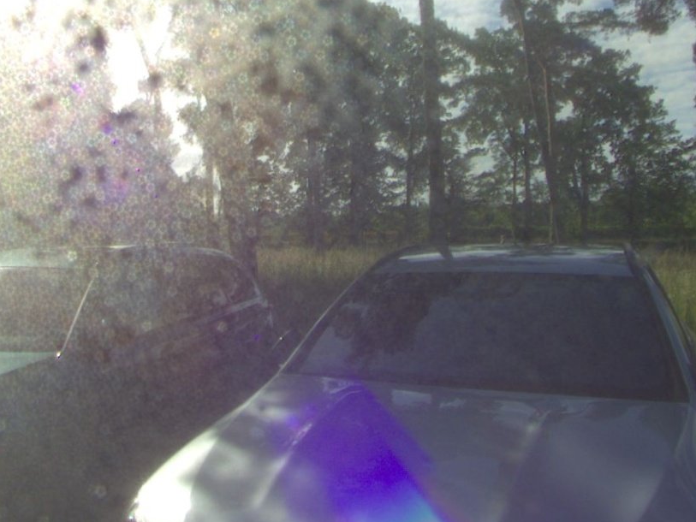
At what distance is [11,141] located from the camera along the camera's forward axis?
23.7 m

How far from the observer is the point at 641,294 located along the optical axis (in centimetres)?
362

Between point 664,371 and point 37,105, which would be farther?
point 37,105

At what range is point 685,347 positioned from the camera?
3.34 meters

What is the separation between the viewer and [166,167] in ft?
31.1

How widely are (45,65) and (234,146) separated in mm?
3632

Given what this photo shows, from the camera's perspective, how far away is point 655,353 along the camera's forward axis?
131 inches

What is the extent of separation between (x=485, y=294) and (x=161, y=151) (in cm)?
652

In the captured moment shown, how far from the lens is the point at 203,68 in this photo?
30.9 ft

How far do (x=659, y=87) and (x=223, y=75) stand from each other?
46.1 meters

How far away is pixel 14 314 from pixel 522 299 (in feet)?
11.7

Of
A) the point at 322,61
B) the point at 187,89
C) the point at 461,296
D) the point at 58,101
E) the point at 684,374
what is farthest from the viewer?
the point at 58,101

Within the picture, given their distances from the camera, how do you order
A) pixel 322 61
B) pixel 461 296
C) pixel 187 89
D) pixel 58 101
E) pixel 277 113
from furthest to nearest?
pixel 58 101, pixel 277 113, pixel 322 61, pixel 187 89, pixel 461 296

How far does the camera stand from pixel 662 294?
3593mm

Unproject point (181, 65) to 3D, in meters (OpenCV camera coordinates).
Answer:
(-1.91, -2.15, 9.43)

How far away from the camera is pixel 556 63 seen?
54.6 meters

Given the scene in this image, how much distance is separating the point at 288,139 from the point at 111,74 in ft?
47.2

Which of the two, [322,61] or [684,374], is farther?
[322,61]

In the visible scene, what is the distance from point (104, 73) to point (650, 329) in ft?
70.9

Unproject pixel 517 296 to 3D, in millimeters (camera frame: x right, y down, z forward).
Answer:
(677, 141, 3691)

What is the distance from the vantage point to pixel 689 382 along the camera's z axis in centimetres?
318

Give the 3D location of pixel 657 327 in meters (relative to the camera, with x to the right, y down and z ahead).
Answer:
(1.13, 0.24, 3.43)

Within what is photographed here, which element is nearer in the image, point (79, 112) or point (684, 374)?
point (684, 374)
